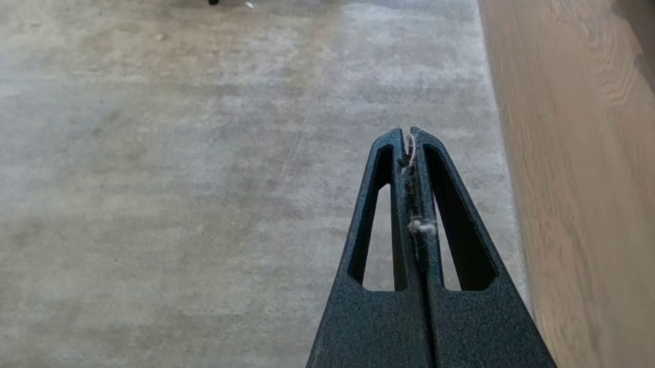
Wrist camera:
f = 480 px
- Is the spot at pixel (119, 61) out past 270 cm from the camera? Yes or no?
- No
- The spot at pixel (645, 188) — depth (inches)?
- Around 36.6 in
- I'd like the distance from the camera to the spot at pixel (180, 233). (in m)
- Around 0.911 m
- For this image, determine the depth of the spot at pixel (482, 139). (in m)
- Around 1.013 m
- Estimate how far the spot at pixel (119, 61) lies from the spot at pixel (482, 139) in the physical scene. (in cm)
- Around 89.1 cm
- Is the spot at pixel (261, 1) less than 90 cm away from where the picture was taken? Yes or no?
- No
